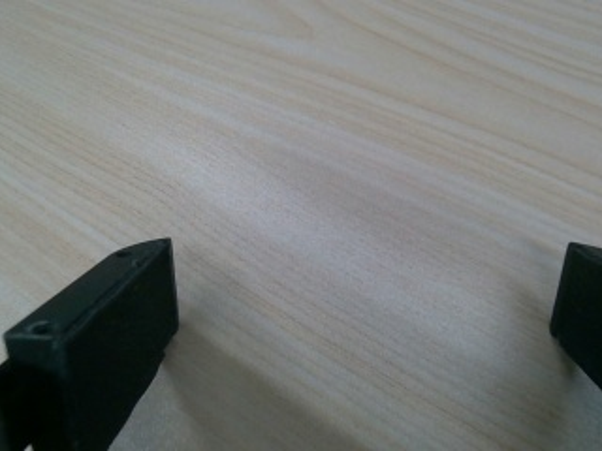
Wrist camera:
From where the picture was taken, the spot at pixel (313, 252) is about 0.110 m away.
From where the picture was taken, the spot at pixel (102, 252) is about 0.113 m away.
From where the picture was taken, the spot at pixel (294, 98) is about 0.135 m away.
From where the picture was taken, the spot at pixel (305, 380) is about 0.096 m away.
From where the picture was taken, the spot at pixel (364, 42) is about 0.146 m away.
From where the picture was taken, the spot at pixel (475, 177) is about 0.118 m away.
